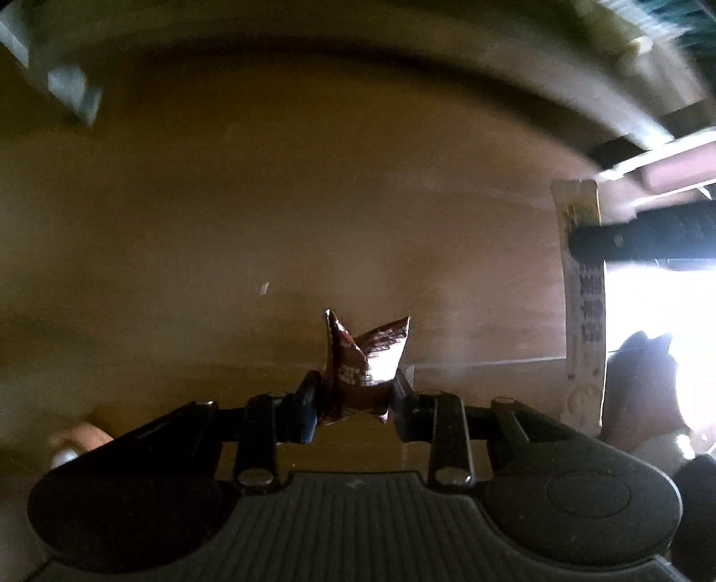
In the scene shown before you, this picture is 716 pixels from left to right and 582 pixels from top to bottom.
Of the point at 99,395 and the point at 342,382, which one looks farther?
the point at 99,395

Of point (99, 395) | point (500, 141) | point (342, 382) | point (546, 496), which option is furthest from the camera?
point (500, 141)

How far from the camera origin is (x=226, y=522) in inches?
1.74

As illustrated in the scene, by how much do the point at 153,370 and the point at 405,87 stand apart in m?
0.352

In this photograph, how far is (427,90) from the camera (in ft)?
0.934

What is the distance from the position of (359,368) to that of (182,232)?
0.210 metres

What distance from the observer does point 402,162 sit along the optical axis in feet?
0.928

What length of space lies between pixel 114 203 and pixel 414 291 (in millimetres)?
286

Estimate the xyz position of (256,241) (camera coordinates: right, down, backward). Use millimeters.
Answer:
(-80, -46, -261)

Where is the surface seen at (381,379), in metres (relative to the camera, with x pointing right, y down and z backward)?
(0.010, 0.031, -0.128)

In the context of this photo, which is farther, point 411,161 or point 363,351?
point 411,161

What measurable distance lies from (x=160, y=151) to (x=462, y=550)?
1.112ft

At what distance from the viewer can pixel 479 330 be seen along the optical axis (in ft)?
0.940

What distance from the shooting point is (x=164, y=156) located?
9.93 inches

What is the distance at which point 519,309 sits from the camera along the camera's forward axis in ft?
0.963

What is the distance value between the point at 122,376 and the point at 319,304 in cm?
19.2

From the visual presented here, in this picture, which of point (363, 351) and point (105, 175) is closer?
point (363, 351)

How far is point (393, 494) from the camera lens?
0.176 feet

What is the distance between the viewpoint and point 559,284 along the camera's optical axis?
0.994ft

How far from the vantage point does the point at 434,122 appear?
288 mm

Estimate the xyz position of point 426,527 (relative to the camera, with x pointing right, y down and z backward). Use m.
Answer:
(0.012, 0.037, -0.045)

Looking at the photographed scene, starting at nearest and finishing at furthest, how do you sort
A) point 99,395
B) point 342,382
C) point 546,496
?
1. point 546,496
2. point 342,382
3. point 99,395

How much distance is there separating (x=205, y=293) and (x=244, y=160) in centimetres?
11.9
